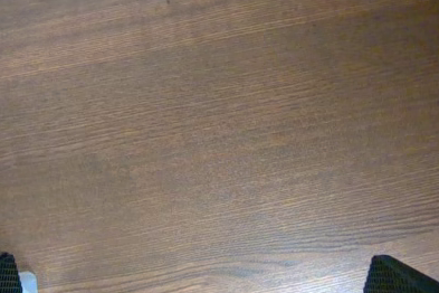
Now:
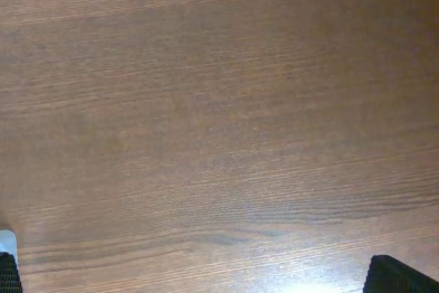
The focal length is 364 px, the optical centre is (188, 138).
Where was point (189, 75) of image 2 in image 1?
[196, 111]
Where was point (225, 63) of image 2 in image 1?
[230, 97]
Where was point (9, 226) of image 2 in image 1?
[29, 267]
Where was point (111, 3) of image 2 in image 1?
[119, 48]
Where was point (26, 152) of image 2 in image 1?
[43, 194]
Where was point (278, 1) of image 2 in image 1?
[278, 36]
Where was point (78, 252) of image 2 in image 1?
[97, 290]
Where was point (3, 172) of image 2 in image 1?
[23, 215]
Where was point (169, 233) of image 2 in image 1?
[184, 267]
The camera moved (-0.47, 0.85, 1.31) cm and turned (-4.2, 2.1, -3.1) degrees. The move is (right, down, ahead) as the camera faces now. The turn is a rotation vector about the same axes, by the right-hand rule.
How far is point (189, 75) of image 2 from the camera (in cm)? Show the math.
Same point in image 1: (196, 111)
Lens distortion: small
Without the rotation = (196, 111) rotated by (4.2, -2.1, 3.1) degrees = (185, 84)
Shift in y = 84 - 75 = 9 px, too small to triangulate
Depth by eye ≈ 41.3 cm
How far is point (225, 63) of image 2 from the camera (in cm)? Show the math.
Same point in image 1: (230, 97)
Lens distortion: small
Without the rotation = (230, 97) rotated by (4.2, -2.1, 3.1) degrees = (220, 72)
Shift in y = 72 - 63 = 9 px, too small to triangulate
Depth by eye ≈ 41.8 cm
